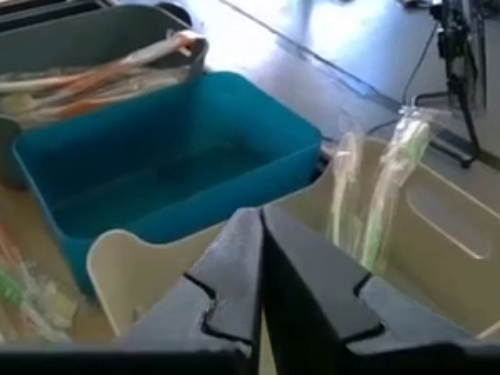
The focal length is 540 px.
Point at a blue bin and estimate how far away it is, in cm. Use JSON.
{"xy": [147, 167], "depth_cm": 43.9}
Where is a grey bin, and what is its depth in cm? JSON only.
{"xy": [84, 40], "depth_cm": 51.8}
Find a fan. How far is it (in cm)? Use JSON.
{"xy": [459, 7], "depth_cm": 175.4}
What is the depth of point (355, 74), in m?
2.309
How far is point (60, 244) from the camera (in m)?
0.304
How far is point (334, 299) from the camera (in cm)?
6.7
